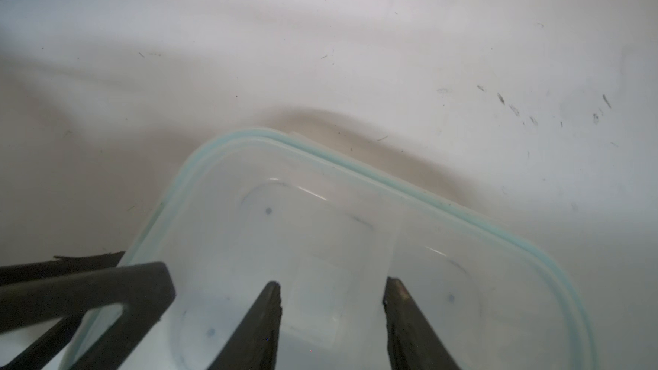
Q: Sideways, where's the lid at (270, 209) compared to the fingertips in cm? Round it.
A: left by 4
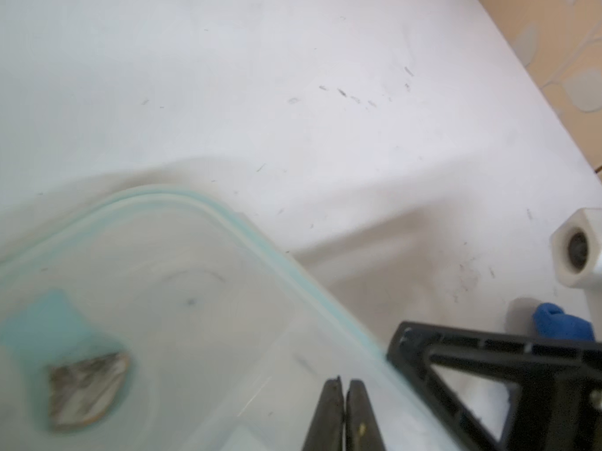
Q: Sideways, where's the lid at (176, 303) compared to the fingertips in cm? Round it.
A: left by 9
